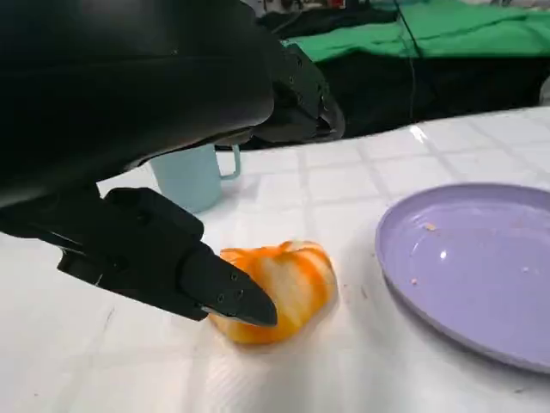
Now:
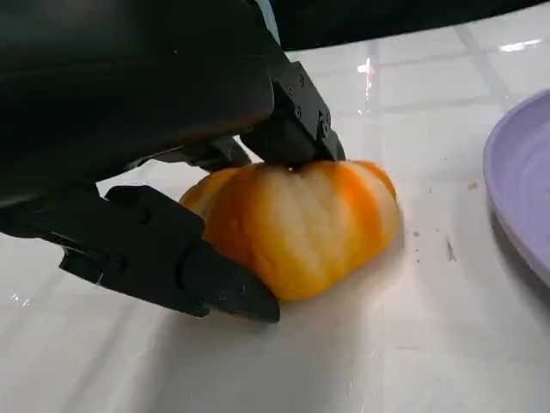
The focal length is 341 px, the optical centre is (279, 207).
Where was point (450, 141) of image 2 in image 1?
[358, 225]
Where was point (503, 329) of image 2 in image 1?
[391, 330]
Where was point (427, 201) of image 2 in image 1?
[348, 265]
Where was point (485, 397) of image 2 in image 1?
[384, 362]
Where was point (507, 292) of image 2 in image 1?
[392, 311]
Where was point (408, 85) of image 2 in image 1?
[329, 184]
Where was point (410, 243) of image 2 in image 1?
[341, 291]
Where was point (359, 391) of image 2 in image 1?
[324, 372]
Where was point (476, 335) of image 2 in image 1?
[379, 335]
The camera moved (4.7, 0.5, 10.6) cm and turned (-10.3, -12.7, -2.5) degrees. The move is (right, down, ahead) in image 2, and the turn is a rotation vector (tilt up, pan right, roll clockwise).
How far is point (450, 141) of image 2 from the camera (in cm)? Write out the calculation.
Same point in image 1: (358, 225)
Lens distortion: small
Without the rotation = (358, 225) rotated by (10.3, 12.7, 2.5) degrees = (445, 168)
Disparity in y = 168 - 141 = 27 px
Pixels from centre = 168 - 207 = -39 px
Depth = (focal length * move down - pixels from centre * move ahead) / disparity = (341 * 0.5 - (-39) * 10.6) / 27 = (170.5 - (-413.4)) / 27 = 583.9 / 27 = 21.6 cm
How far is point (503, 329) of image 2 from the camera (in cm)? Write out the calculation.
Same point in image 1: (391, 330)
Lens distortion: small
Without the rotation = (391, 330) rotated by (10.3, 12.7, 2.5) degrees = (470, 279)
Disparity in y = 279 - 329 = -50 px
Pixels from centre = 279 - 207 = 72 px
Depth = (focal length * move down - pixels from centre * move ahead) / disparity = (341 * 0.5 - 72 * 10.6) / (-50) = (170.5 - 763.2) / (-50) = -592.7 / (-50) = 11.9 cm
